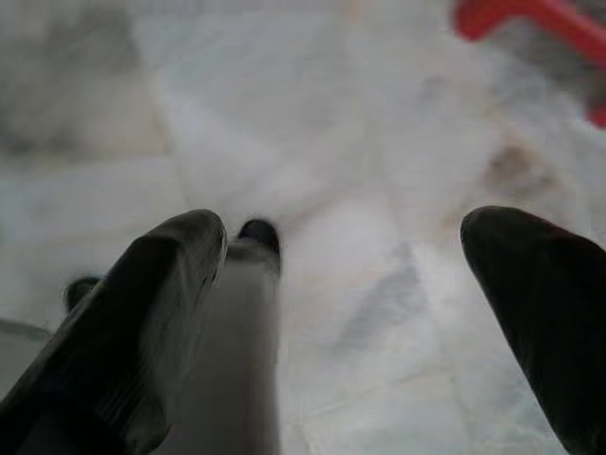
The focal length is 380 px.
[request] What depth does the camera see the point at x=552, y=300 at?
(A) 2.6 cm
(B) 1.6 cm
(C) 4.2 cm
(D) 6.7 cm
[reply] (D)
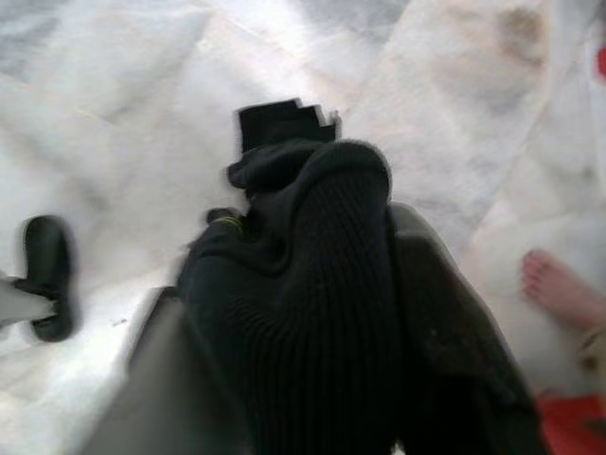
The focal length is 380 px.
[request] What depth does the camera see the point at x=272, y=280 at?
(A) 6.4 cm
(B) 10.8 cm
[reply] (A)
